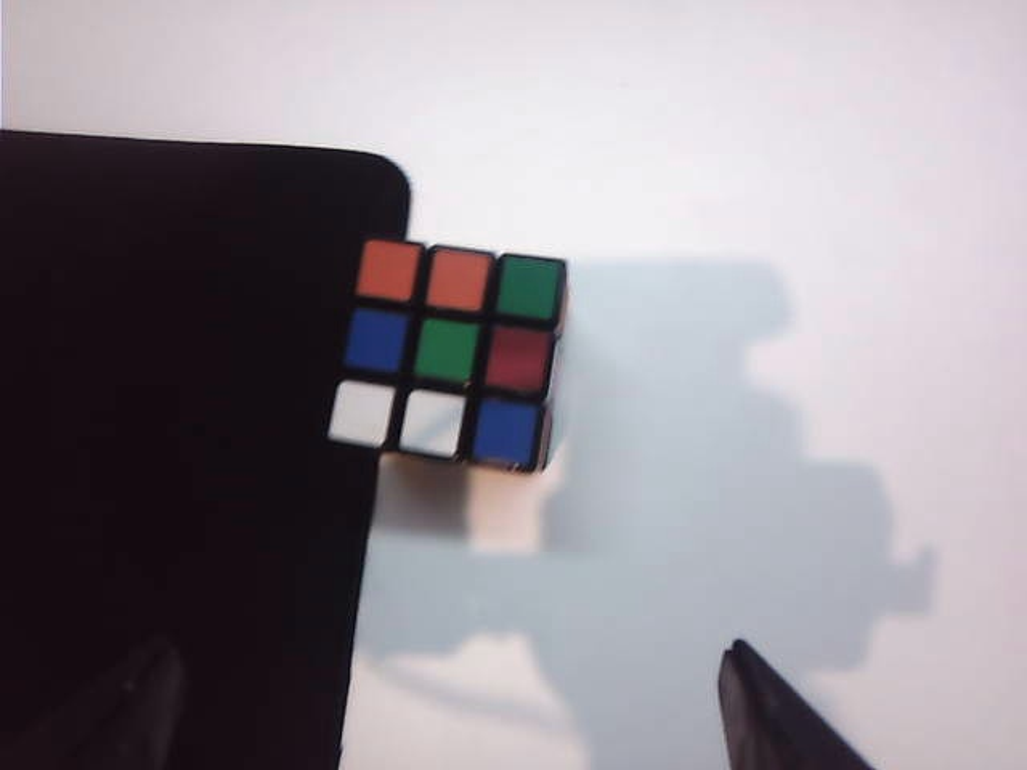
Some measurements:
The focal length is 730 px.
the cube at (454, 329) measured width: 0.055 meters
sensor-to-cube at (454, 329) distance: 0.192 meters
